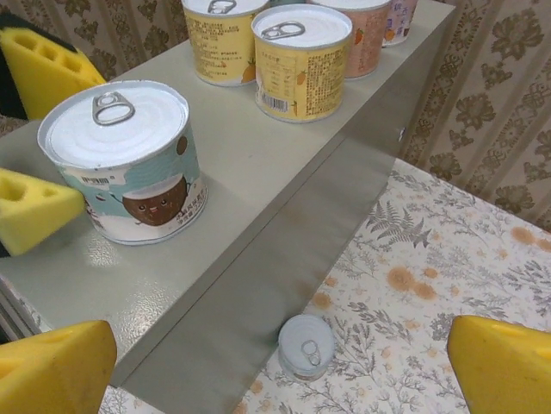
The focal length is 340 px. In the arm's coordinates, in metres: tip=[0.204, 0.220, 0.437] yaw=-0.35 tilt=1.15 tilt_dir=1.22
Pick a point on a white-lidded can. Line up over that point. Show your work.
White-lidded can: pixel (306, 340)
Going straight down, the gripper lands: below the image
Error right in the image ~ 0.037 m
Error up in the image ~ 0.123 m
Image right, in the arm's axes = (cos(yaw), sin(yaw)) = (cos(-0.35), sin(-0.35)) = (0.939, -0.343)
Image up, in the arm's axes = (-sin(yaw), cos(yaw)) = (0.343, 0.939)
Move = error right * image right + error up * image up = 0.037 * (0.939, -0.343) + 0.123 * (0.343, 0.939) = (0.077, 0.103) m
Target = tip + move = (0.204, 0.220) + (0.077, 0.103) = (0.281, 0.323) m
Distance to move = sqrt(0.077**2 + 0.103**2) = 0.129 m
Lined up before the move (within 0.02 m)? 0.129 >= 0.02, so no
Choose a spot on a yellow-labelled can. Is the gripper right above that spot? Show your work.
Yellow-labelled can: pixel (219, 23)
Going straight down, the gripper lands: below the image
Error right in the image ~ -0.045 m
Error up in the image ~ 0.249 m
Image right, in the arm's axes = (cos(yaw), sin(yaw)) = (cos(-0.35), sin(-0.35)) = (0.939, -0.343)
Image up, in the arm's axes = (-sin(yaw), cos(yaw)) = (0.343, 0.939)
Move = error right * image right + error up * image up = -0.045 * (0.939, -0.343) + 0.249 * (0.343, 0.939) = (0.043, 0.249) m
Target = tip + move = (0.204, 0.220) + (0.043, 0.249) = (0.247, 0.469) m
Distance to move = sqrt(0.043**2 + 0.249**2) = 0.253 m
Lined up (within 0.02 m)? 0.253 >= 0.02, so no
